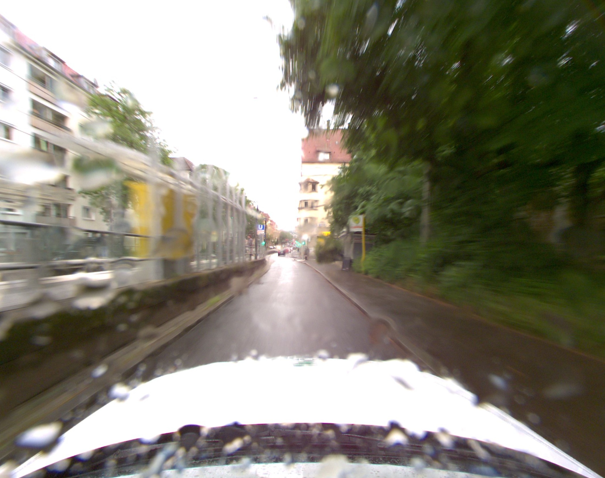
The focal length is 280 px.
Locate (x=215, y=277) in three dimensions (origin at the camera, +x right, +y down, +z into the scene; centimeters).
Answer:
(-278, 121, 882)

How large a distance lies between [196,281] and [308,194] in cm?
4538

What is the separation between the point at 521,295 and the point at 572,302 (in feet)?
2.52

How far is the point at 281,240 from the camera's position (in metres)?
53.6

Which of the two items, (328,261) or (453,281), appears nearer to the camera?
(453,281)

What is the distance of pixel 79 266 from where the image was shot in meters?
14.6

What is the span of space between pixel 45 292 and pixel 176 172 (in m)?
3.88

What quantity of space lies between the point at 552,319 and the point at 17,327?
278 inches

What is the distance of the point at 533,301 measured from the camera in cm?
537

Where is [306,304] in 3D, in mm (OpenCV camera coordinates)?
(100, 1812, 7846)

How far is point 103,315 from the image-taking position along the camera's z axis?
3555 mm

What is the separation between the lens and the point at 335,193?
19.5 m

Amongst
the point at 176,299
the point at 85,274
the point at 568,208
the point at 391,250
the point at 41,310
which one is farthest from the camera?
the point at 85,274

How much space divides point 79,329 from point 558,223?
104ft

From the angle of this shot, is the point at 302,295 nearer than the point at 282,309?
No

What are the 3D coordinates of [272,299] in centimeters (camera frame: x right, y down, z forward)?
(-96, 187, 877)

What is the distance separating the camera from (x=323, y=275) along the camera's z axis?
16650 millimetres

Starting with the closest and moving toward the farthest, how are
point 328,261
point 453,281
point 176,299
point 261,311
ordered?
point 176,299, point 261,311, point 453,281, point 328,261

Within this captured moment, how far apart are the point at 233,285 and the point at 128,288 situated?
7.40 meters

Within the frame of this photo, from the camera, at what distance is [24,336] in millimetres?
2483

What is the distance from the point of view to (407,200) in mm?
17103

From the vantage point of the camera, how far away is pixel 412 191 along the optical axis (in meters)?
16.5

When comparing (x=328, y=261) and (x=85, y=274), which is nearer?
(x=85, y=274)
